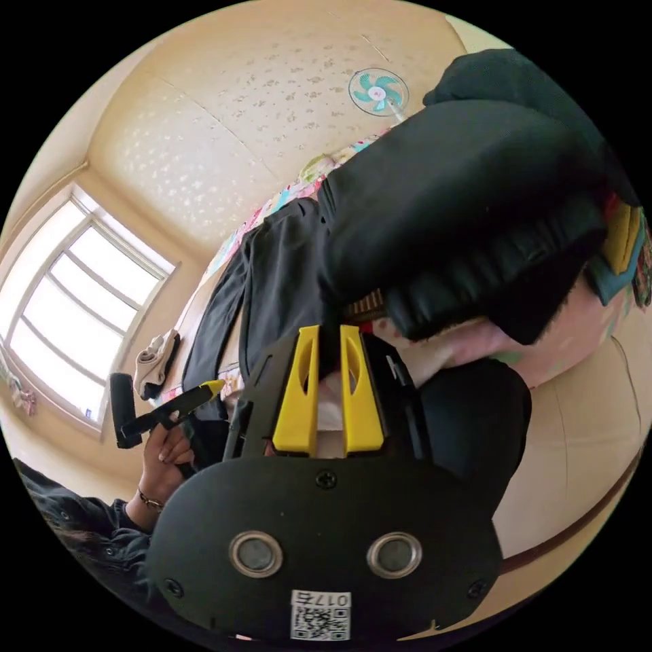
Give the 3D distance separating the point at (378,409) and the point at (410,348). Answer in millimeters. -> Around 112 mm.
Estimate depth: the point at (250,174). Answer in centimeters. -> It's about 103.8 cm away.
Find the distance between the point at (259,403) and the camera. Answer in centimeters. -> I'd estimate 7.2 cm.
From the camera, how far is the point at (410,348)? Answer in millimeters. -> Close to 164 mm.
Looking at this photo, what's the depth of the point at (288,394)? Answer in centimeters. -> Estimated at 7.5 cm.
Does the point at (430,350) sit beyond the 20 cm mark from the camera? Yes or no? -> No
